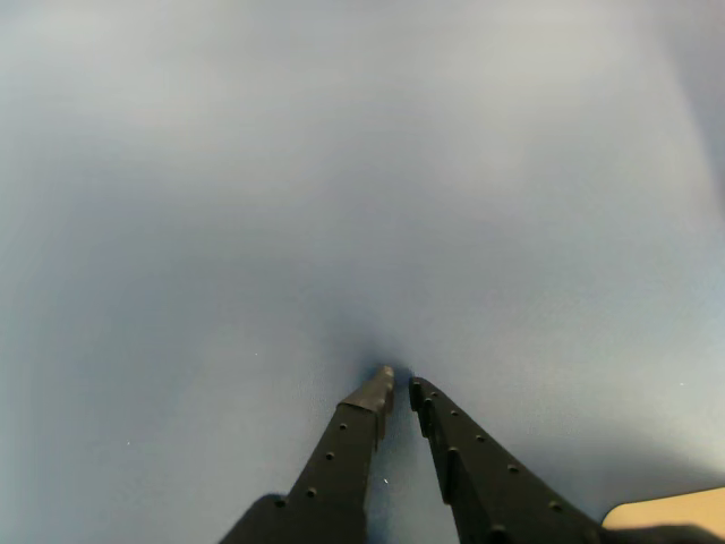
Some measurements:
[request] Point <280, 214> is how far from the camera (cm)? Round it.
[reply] 11
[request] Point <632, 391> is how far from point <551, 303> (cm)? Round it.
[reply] 5
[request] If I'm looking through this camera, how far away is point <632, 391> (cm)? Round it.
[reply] 11
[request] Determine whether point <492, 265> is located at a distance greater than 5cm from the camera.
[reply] yes
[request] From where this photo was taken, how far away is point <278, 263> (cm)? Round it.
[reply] 11
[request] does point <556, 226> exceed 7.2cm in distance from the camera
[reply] yes
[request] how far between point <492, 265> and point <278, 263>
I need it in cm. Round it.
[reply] 9
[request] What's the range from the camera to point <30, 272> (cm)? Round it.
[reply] 12
